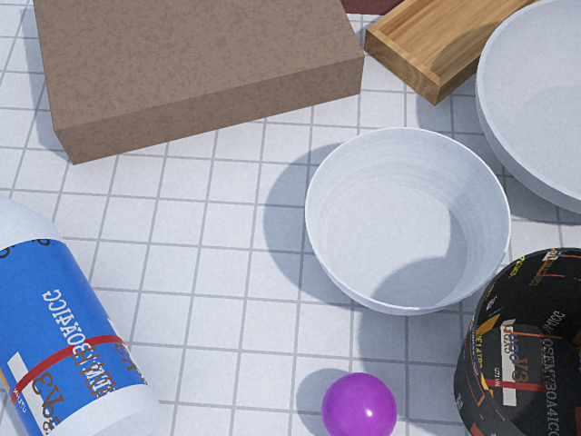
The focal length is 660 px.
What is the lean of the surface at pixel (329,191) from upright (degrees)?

17 deg

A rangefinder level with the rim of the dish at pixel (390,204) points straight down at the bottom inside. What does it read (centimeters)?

4.9 cm

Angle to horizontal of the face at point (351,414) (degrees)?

22 deg

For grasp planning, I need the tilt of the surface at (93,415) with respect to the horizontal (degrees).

8 deg

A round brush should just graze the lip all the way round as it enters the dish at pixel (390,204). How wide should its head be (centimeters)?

12.0 cm

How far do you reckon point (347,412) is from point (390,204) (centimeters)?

15.6 cm

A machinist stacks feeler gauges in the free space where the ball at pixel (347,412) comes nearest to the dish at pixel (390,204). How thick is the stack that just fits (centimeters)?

3.7 cm

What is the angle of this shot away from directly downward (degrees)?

27 deg

